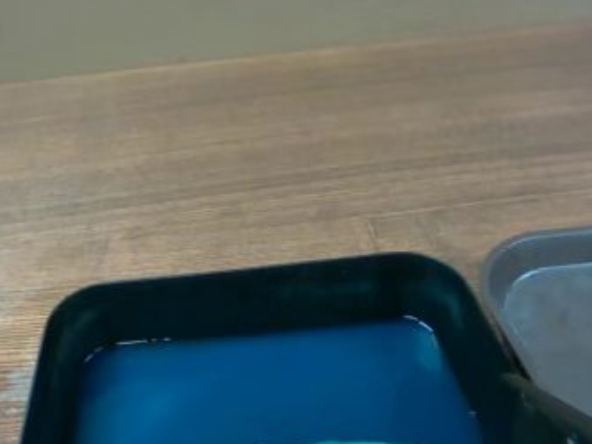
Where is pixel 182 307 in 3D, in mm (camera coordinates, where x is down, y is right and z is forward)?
(41, -55, 277)

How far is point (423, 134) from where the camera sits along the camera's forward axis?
45.1 centimetres

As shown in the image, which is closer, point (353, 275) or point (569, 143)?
point (353, 275)

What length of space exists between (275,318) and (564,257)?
0.526ft

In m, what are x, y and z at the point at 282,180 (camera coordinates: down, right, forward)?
(-0.029, -0.011, 0.407)

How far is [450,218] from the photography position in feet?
1.220

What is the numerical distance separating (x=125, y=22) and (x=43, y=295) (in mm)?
326

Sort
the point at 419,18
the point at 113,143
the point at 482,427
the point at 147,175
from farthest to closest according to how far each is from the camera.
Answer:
the point at 419,18, the point at 113,143, the point at 147,175, the point at 482,427

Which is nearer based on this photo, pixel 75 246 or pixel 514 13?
pixel 75 246

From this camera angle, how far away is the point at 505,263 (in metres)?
0.326

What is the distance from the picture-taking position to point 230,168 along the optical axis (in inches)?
16.56

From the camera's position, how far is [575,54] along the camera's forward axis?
0.551 meters

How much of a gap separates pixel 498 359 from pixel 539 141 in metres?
0.242

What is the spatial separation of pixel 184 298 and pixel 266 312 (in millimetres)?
41

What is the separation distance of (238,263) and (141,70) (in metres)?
0.313

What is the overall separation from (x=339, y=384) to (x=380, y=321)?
0.041 meters

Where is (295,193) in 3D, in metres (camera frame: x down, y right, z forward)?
(-0.019, -0.002, 0.395)

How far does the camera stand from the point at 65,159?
43.9 cm

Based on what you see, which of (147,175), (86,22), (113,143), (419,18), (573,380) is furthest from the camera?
(419,18)

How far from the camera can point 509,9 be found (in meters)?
0.598

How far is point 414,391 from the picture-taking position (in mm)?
269

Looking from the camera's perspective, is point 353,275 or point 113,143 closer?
point 353,275

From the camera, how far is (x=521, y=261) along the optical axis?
0.330 meters
